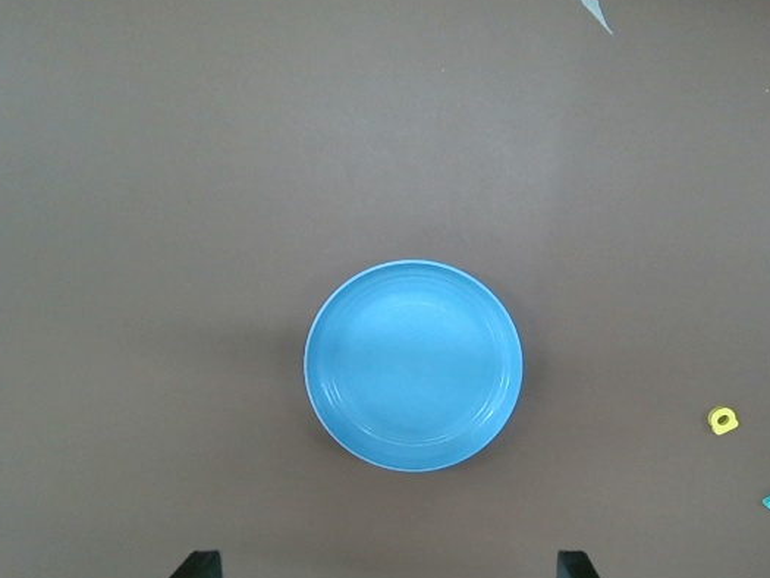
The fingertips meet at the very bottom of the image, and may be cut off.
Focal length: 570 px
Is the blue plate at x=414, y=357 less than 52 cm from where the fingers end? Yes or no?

Yes.

